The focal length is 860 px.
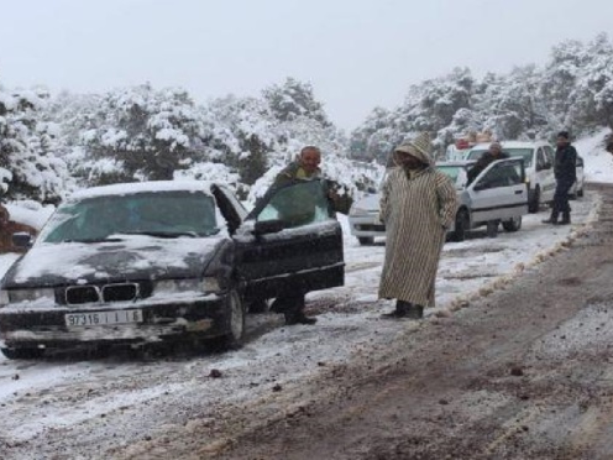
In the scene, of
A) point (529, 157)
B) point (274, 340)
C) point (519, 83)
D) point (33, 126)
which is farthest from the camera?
point (519, 83)

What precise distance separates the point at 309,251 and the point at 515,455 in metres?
4.12

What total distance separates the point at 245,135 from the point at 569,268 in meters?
18.6

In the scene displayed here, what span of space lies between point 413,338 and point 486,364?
42.9 inches

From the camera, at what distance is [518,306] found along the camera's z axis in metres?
8.29

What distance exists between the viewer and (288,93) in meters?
52.9

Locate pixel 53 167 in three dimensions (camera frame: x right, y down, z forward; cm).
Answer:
(-415, -103, 1403)

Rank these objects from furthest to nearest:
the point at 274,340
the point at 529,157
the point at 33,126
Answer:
the point at 529,157
the point at 33,126
the point at 274,340

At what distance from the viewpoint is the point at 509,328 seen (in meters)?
7.23

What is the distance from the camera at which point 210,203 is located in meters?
7.63

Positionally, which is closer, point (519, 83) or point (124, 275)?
point (124, 275)

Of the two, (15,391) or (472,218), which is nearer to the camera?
(15,391)

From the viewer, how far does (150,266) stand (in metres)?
6.38

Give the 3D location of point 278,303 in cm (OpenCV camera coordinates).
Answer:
(-26, 70, 814)

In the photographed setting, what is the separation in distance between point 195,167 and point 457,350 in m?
18.8

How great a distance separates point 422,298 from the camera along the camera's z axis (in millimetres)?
7833

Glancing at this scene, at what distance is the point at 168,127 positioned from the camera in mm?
26669

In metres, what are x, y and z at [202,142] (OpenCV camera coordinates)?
(-3.35, -2.79, 27.47)

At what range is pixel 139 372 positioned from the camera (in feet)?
19.8

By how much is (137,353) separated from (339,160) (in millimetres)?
21938

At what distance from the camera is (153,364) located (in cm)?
633

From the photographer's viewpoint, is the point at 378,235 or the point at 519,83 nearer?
the point at 378,235

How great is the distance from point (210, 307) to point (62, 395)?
4.35 ft
